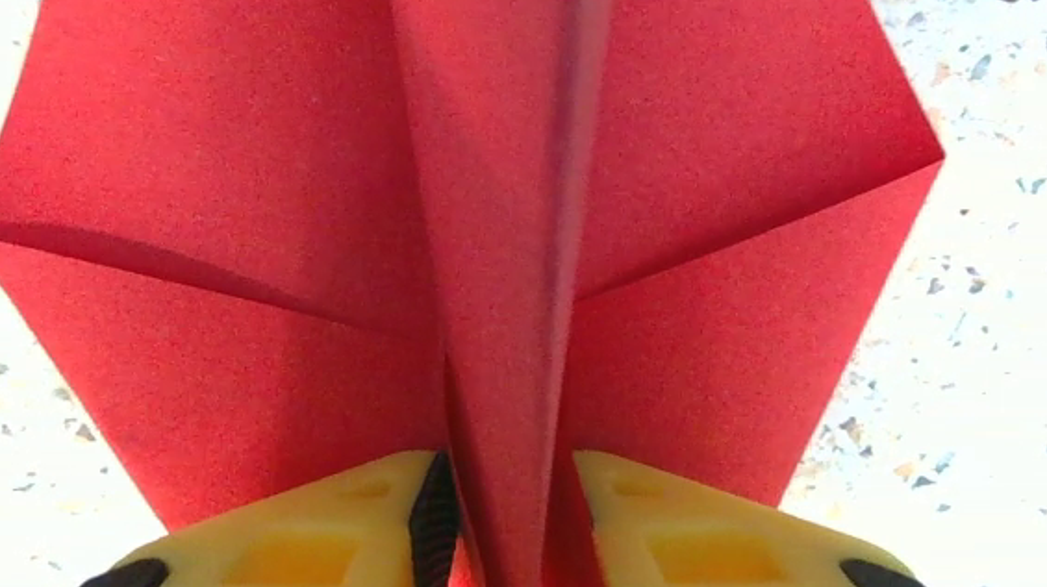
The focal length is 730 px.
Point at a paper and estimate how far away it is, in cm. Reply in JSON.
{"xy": [467, 112], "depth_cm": 7.6}
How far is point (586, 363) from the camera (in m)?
0.086
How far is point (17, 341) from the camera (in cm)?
8.8
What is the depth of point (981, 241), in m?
0.094
